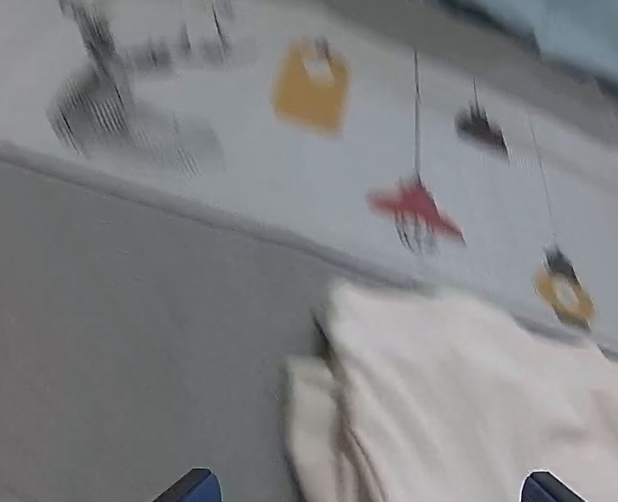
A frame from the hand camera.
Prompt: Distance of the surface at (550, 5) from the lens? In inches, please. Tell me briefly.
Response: I'd say 30.3in.

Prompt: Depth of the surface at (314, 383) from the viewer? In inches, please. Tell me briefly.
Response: 13.7in.

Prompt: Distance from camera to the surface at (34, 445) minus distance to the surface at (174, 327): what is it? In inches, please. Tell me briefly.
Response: Depth difference is -2.7in.

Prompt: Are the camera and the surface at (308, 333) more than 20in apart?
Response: no

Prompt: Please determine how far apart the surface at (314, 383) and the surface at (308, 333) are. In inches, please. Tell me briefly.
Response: About 1.3in.

